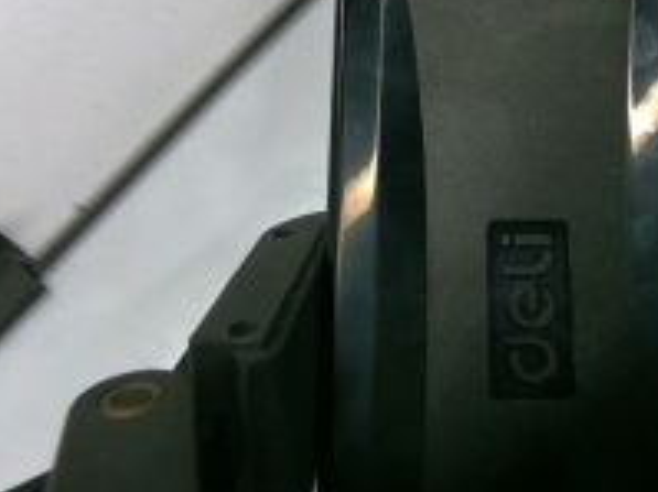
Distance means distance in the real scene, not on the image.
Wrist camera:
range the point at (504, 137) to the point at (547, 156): 0.005m.
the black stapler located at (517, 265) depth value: 0.077m.
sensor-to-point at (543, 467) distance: 0.073m.
